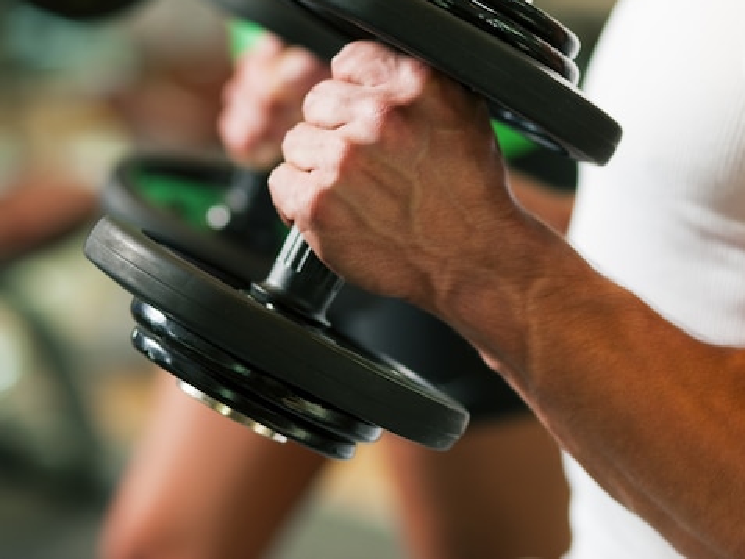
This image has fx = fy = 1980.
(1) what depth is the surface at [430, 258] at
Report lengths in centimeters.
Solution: 94.5
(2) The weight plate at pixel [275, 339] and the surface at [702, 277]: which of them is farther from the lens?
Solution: surface at [702, 277]
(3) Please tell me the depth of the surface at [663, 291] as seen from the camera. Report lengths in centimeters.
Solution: 114.5
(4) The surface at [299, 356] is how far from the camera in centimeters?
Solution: 92.8
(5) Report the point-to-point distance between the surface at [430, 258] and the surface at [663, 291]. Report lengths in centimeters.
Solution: 23.9
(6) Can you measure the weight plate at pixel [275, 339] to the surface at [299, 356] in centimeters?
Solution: 1.4
